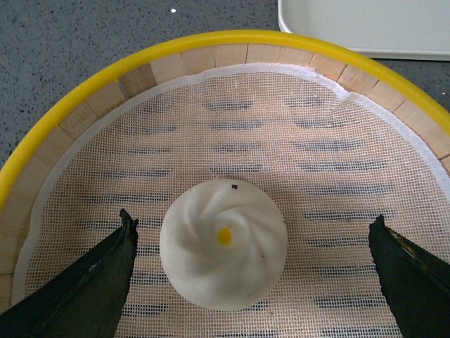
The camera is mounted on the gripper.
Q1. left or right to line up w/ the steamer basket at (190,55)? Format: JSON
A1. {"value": "left"}

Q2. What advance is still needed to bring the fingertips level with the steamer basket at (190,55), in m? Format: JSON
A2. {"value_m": 0.074}

